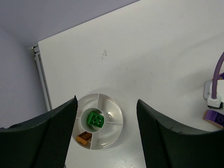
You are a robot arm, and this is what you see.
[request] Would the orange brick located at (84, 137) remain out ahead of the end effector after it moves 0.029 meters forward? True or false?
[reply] true
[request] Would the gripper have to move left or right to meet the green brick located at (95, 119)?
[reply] left
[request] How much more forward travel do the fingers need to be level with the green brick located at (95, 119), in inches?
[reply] approximately 3.5 inches
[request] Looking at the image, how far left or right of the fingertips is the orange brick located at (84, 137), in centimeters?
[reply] left: 6.8 centimeters
